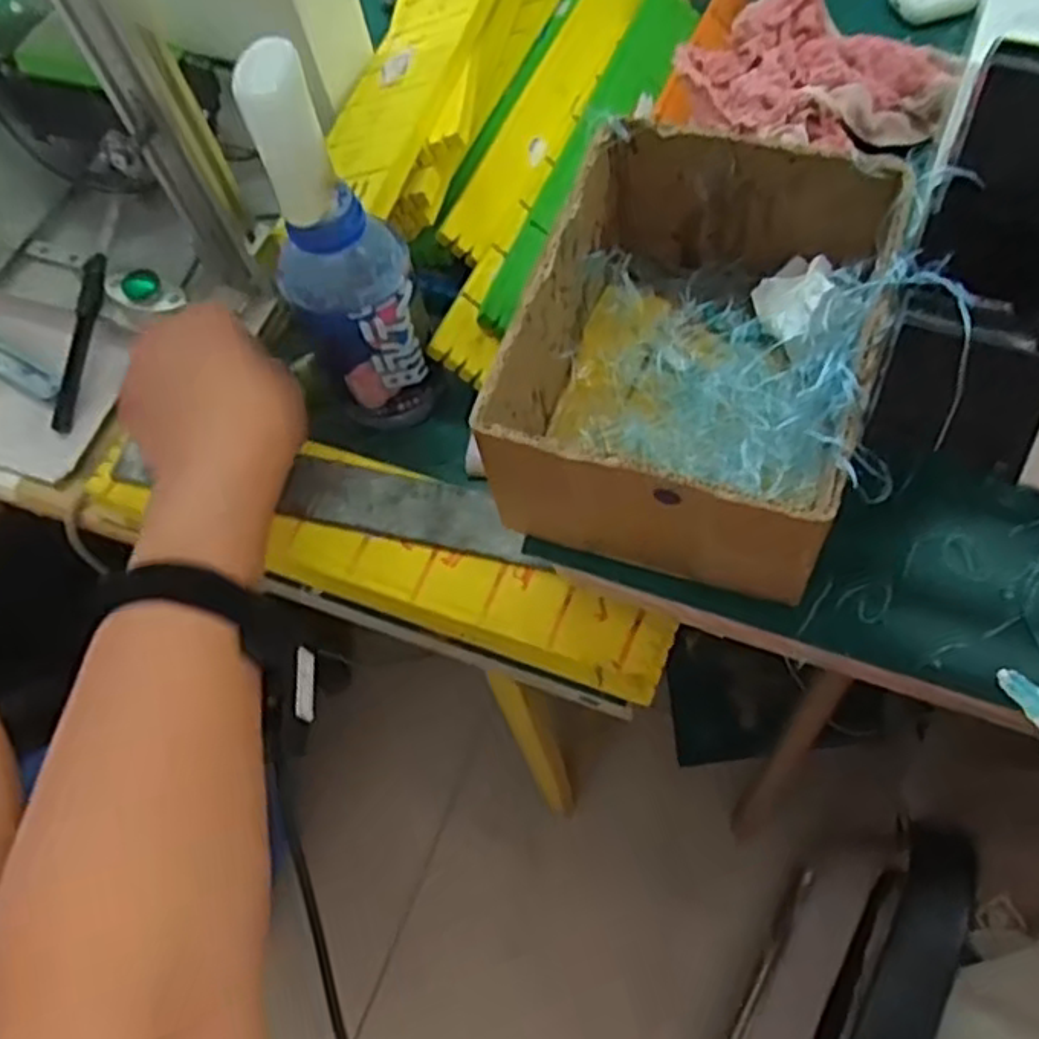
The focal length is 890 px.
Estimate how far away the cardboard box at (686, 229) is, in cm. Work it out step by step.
Edge pixels: (729, 136), (627, 564)
Real size ~ 21.2 cm
Size in pixels = sqrt((729 - 627)**2 + (564 - 136)**2) = 440 px
Depth = focal length * real size / size in pixels = 890 * 21.2 / 440 = 42.9 cm
